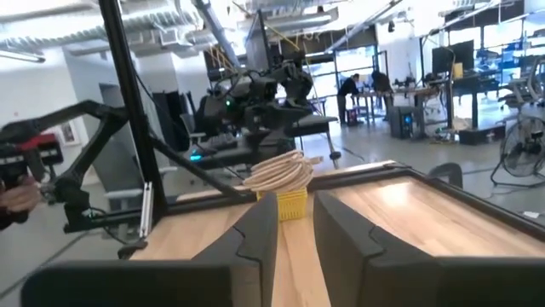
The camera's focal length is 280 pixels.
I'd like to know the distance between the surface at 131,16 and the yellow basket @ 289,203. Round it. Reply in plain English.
That's roughly 4.9 m.

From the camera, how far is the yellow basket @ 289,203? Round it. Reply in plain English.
About 0.6 m.

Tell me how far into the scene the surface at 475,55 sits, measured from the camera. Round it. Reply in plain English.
It's 4.0 m away.

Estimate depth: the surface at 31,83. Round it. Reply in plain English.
About 4.5 m from the camera.

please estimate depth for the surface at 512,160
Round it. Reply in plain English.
2.7 m.

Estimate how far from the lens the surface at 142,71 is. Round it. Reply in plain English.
About 5.3 m.

